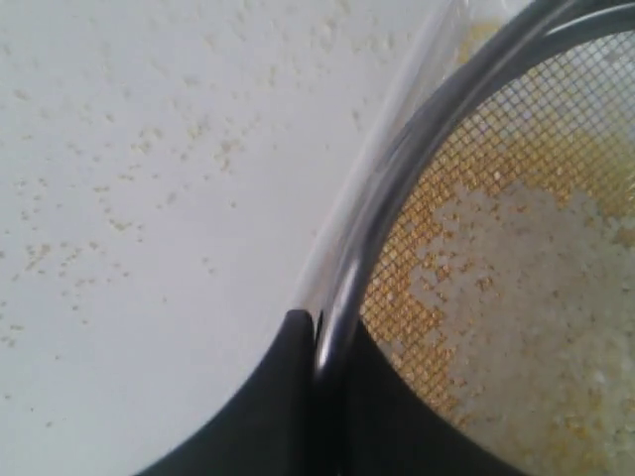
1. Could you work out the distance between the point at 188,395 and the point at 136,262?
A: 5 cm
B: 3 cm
A: 5 cm
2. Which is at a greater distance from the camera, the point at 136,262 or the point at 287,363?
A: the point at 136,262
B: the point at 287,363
A: the point at 136,262
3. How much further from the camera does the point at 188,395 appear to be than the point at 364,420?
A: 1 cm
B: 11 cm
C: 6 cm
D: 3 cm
B: 11 cm
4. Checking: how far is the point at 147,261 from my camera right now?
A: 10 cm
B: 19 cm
B: 19 cm
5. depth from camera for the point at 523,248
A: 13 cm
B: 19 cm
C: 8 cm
B: 19 cm
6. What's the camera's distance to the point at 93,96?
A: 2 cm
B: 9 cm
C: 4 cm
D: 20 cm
D: 20 cm
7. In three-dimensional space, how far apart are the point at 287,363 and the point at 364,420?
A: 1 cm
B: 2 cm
B: 2 cm
